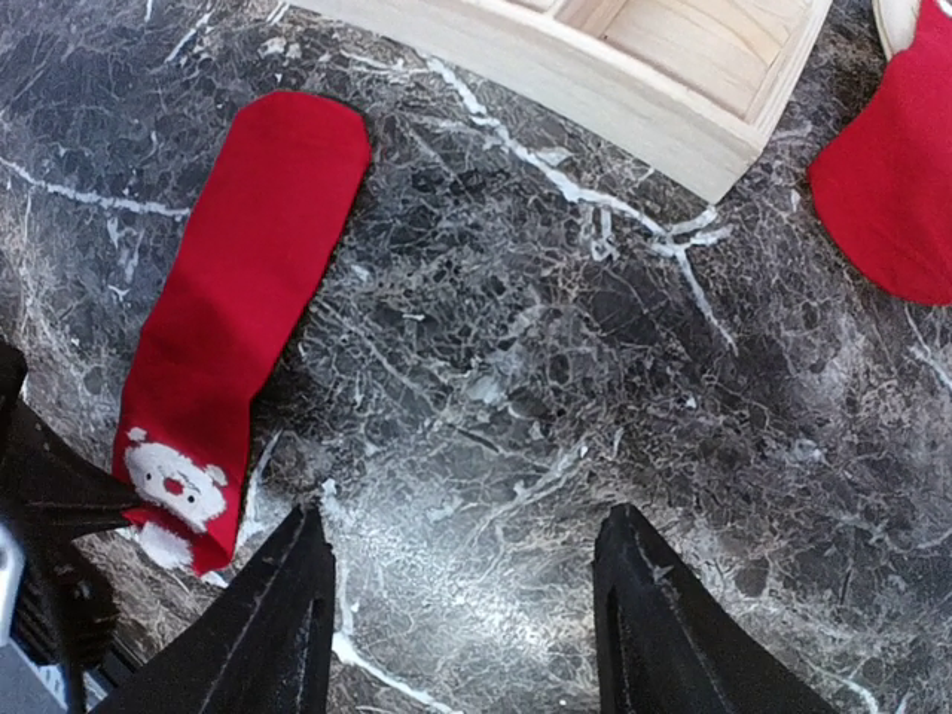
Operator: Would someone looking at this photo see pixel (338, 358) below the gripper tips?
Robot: No.
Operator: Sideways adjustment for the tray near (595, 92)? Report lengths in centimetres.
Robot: Maybe 4.3 centimetres to the right.
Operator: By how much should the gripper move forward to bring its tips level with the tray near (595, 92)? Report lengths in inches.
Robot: Estimated 5.2 inches.
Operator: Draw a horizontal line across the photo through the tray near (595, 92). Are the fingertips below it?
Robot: Yes.
